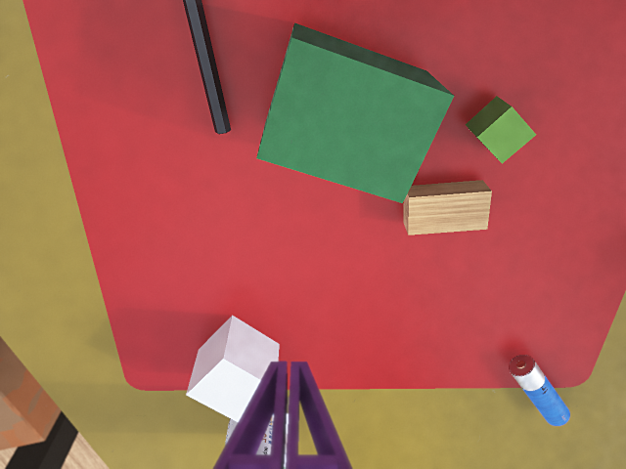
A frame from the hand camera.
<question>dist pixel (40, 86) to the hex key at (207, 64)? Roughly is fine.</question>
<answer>9 cm</answer>
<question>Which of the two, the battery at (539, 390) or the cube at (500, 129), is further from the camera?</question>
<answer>the battery</answer>
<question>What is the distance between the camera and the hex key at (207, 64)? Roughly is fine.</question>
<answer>23 cm</answer>
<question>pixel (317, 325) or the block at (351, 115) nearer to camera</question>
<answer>the block at (351, 115)</answer>
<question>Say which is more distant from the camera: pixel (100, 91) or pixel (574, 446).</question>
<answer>pixel (574, 446)</answer>
